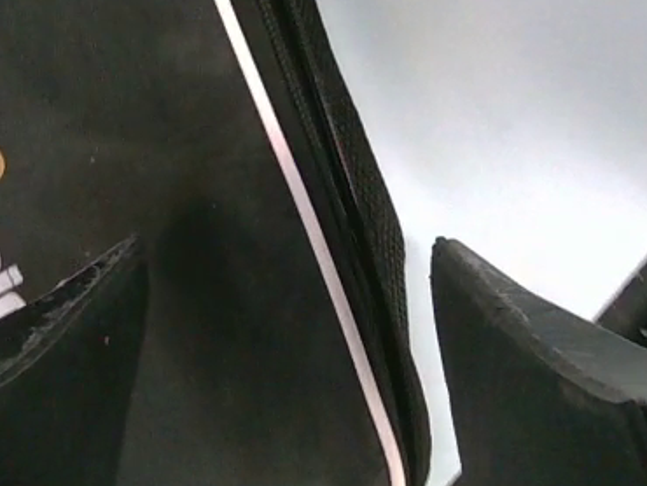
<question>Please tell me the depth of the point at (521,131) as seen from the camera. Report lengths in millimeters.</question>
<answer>about 180 mm</answer>
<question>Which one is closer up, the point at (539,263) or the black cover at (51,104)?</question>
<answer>the black cover at (51,104)</answer>
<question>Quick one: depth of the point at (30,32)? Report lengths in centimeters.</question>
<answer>about 15.2 cm</answer>
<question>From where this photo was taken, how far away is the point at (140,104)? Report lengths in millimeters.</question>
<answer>about 151 mm</answer>
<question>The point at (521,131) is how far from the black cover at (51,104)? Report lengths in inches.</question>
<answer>about 4.7 in</answer>
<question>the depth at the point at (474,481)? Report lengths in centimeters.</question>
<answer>about 12.3 cm</answer>
